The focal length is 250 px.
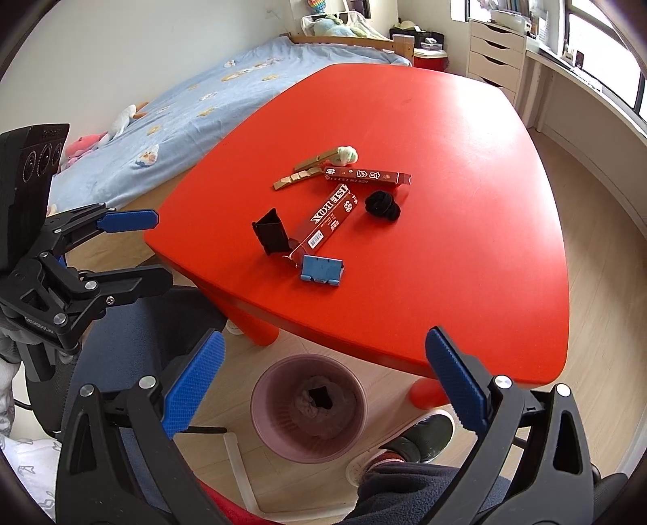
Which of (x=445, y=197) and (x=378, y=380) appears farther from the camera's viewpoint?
(x=378, y=380)

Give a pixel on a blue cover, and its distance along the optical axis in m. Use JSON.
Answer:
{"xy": [210, 101], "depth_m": 0.748}

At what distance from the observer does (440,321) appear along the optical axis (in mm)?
169

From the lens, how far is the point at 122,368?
0.199 meters

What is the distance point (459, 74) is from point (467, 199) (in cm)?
207.9

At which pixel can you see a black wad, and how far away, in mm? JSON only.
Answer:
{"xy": [382, 205], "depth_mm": 218}

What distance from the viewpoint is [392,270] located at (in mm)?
199

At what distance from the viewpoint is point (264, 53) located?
1126mm

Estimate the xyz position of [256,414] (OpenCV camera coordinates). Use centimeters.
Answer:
(-12.2, 27.8, 38.2)

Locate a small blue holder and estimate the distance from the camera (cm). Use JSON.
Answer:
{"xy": [322, 271], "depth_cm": 19.7}

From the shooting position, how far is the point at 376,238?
218 mm

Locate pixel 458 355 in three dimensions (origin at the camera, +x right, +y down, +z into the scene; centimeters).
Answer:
(5.2, 3.6, 8.1)

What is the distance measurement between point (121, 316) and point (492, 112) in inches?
27.44

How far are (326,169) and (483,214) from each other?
17.5 centimetres

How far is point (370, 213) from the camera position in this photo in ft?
0.767

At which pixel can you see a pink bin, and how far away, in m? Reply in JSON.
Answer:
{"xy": [309, 408], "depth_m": 0.524}

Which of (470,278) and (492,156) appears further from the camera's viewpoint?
(492,156)

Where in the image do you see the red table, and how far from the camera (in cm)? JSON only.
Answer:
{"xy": [465, 250], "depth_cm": 19.7}

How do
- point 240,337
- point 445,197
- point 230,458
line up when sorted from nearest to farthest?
point 445,197 → point 230,458 → point 240,337

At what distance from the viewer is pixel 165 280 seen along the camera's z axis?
4.62 inches

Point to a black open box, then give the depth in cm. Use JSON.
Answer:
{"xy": [272, 236], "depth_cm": 20.6}

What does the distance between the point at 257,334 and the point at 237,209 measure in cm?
40.1

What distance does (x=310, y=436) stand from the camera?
47.2 cm
